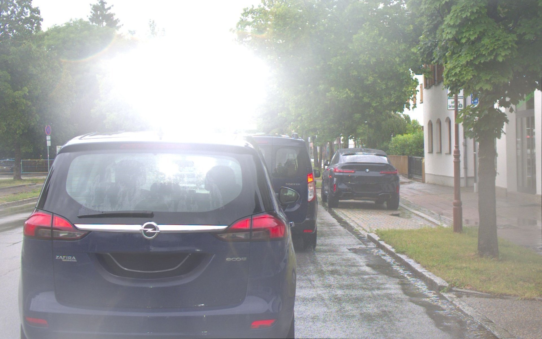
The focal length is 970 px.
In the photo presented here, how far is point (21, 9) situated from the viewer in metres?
42.3

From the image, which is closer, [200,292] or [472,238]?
[200,292]

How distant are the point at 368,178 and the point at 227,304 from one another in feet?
65.4

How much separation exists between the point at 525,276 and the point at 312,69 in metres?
26.8

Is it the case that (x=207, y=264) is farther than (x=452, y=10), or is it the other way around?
(x=452, y=10)

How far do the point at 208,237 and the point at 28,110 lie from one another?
121 ft

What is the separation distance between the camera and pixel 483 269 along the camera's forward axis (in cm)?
1172

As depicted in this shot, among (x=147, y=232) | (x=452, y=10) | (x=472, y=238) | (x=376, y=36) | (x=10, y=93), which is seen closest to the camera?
(x=147, y=232)

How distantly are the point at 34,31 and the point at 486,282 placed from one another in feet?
111

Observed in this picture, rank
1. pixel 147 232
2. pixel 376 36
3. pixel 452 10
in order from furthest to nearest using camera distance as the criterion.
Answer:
1. pixel 376 36
2. pixel 452 10
3. pixel 147 232

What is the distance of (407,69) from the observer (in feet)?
120

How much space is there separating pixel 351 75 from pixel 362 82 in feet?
1.70

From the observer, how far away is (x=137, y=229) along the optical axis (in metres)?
5.78

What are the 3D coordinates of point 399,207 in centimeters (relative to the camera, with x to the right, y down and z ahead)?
(349, 110, 2588)

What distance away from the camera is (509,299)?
9.90m

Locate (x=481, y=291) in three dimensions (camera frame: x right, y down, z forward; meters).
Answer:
(2.26, 1.33, 10.28)

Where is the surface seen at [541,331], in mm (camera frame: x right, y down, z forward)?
(2338, 1414, 8323)

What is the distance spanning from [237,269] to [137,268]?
1.94 feet

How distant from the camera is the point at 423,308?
31.2 ft

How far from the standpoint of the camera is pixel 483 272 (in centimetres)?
1128

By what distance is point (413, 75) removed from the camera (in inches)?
1447

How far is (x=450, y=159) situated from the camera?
40.7 m
